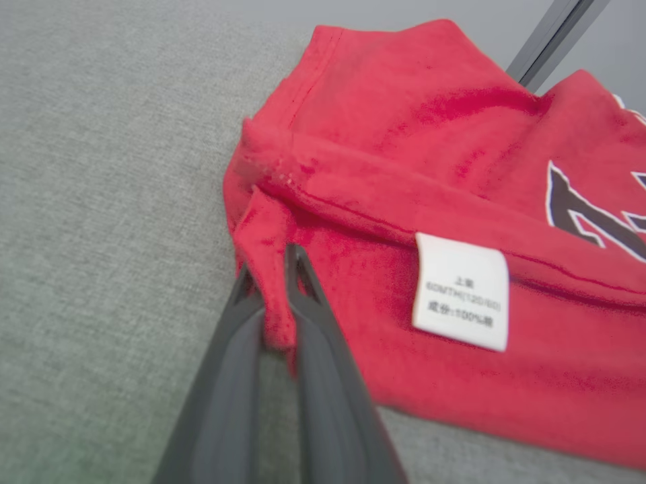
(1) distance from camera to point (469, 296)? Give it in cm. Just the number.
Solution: 10
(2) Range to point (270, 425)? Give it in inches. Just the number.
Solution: 3
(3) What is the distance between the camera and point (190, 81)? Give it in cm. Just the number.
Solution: 16
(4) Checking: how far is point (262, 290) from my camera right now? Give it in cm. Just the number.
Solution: 8
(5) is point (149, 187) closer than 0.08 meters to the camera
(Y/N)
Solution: N
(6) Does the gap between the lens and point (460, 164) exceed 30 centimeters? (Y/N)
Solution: N
